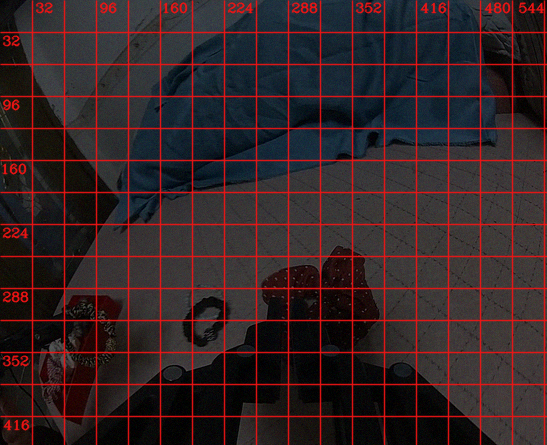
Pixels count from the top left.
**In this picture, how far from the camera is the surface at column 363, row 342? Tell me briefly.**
Looks like 0.152m.

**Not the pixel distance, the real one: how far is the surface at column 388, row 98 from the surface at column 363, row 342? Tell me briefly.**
approx 0.389m

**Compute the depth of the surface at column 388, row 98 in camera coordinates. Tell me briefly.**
0.339m or so.

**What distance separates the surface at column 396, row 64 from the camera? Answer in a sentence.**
That's 0.289m.

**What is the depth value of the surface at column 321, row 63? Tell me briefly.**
0.315m from the camera.

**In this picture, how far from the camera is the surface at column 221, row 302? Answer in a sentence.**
I'd estimate 0.233m.

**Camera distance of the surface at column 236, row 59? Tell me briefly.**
About 0.366m from the camera.

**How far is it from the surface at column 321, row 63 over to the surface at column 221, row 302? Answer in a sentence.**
I get 0.379m.

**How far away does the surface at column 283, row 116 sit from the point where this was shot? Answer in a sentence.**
That's 0.395m.

